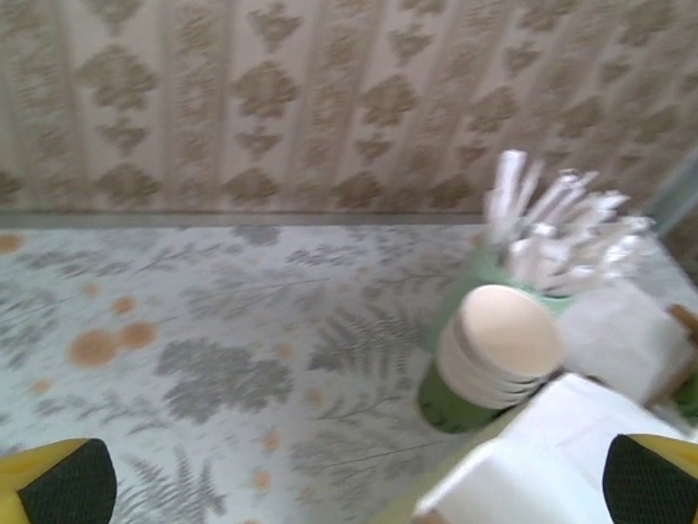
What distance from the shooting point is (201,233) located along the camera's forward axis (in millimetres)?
599

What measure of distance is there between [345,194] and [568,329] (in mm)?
325

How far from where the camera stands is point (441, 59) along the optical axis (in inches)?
22.02

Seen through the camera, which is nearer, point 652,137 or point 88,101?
point 88,101

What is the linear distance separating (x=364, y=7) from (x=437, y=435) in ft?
1.397

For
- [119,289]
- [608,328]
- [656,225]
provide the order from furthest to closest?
[656,225] → [608,328] → [119,289]

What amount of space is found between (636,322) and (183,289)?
21.43 inches

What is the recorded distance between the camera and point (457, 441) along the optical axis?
1.664ft

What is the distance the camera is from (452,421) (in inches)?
18.41

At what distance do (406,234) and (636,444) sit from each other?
606 millimetres

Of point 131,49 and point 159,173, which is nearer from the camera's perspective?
point 131,49

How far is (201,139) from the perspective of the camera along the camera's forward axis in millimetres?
563

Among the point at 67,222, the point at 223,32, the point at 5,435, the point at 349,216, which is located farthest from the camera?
the point at 349,216

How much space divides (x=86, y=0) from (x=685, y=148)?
0.830 meters

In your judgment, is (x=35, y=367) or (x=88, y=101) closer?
(x=35, y=367)

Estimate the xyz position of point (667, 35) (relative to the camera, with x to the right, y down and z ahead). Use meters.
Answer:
(0.384, -0.272, 0.611)

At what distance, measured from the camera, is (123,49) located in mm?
468

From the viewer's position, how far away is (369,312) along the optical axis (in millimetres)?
584

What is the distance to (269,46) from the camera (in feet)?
1.644

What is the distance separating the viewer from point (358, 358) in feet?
1.774

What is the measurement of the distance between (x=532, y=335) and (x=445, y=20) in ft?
1.085

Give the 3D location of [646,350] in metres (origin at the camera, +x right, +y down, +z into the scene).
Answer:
(0.356, 0.106, 0.600)

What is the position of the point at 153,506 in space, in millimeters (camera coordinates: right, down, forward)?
(-158, 196, 402)
